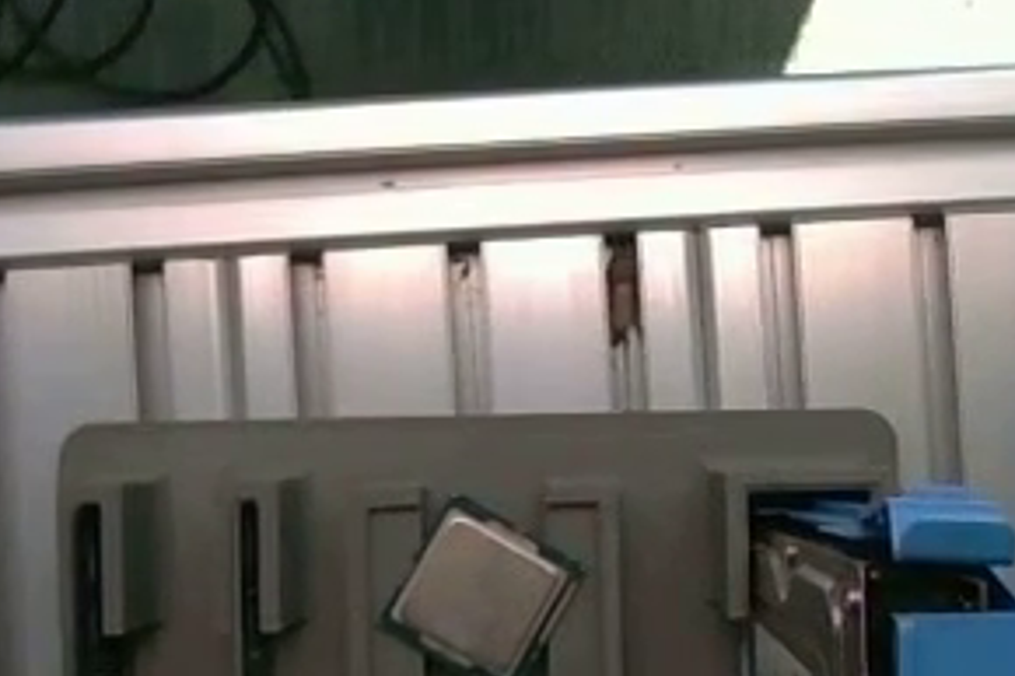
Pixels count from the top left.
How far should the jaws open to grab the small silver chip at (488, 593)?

1.4 in.

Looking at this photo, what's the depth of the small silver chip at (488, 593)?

13.0 in.

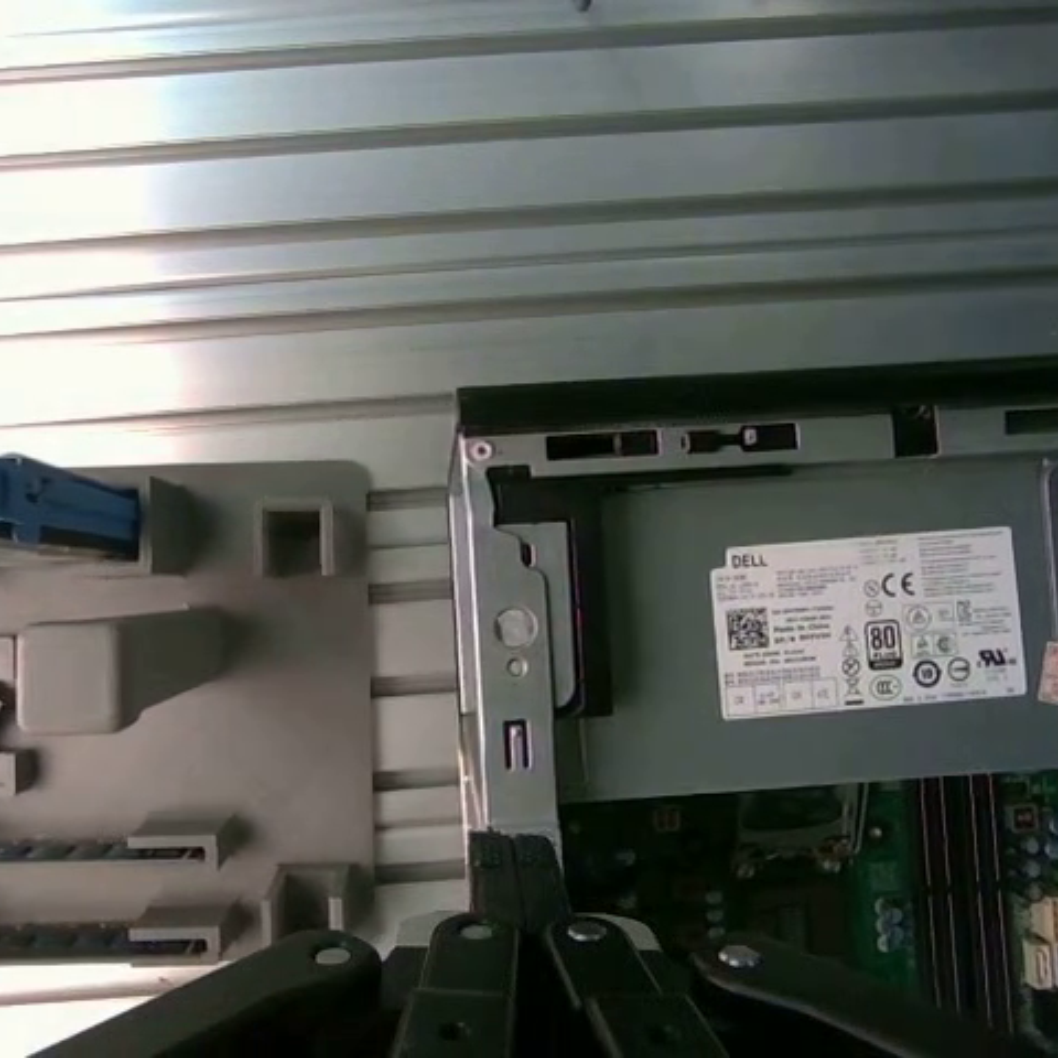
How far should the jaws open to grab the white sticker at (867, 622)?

1.6 in.

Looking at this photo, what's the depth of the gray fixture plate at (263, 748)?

14.4 in.

